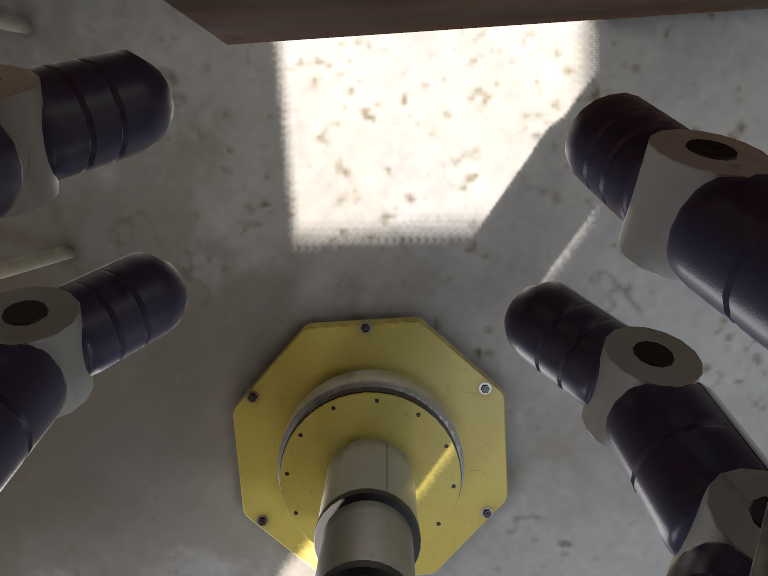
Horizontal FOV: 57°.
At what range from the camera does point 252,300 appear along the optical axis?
146.2cm

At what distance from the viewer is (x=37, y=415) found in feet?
0.538

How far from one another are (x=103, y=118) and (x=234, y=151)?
1.288 metres

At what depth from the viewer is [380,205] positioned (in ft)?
4.674

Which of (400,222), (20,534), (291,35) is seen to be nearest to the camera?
(291,35)

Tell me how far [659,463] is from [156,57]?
1401 millimetres

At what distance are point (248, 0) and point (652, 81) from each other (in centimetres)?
130.7

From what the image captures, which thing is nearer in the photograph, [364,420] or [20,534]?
[364,420]

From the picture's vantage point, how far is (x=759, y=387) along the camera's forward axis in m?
1.492

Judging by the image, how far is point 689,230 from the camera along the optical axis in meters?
0.140

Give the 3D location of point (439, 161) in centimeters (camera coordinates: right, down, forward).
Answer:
(11.1, -25.2, 140.8)

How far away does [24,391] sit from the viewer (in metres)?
0.161

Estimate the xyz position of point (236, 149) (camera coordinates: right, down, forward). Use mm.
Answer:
(-293, -275, 1406)

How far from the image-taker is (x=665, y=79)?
1.378 metres

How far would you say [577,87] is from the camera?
4.531 feet

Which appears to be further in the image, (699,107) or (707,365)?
(707,365)

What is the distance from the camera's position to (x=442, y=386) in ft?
4.745

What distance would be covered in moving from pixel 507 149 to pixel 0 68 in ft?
4.305

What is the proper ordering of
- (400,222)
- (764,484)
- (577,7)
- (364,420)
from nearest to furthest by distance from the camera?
1. (764,484)
2. (577,7)
3. (364,420)
4. (400,222)

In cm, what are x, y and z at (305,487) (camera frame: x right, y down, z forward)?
(-15.2, 38.5, 136.6)

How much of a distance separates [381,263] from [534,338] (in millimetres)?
1244

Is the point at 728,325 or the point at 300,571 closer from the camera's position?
the point at 728,325

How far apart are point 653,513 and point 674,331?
1417 mm
